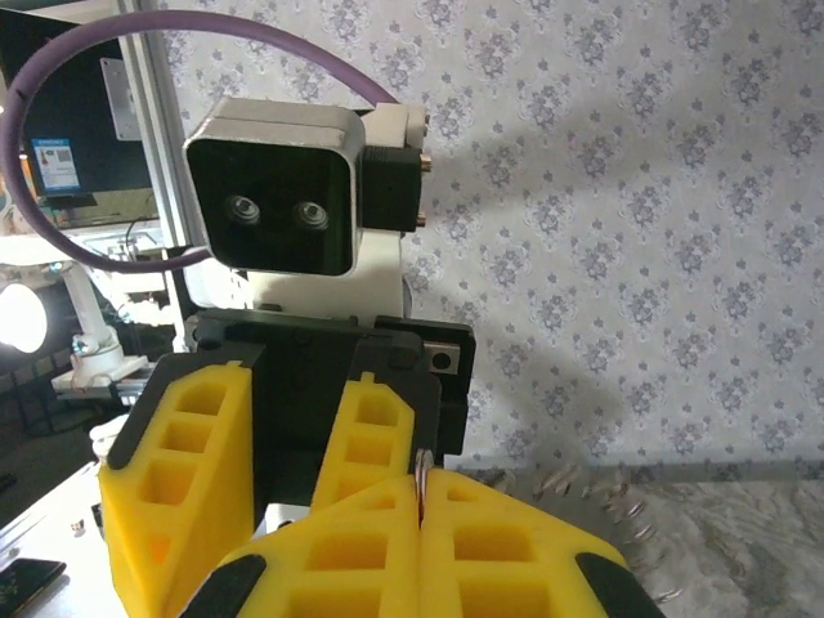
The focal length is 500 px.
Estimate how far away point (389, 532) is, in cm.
7.0
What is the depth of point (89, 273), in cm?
115.6
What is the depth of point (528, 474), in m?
0.73
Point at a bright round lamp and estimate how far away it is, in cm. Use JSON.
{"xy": [23, 325], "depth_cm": 95.8}
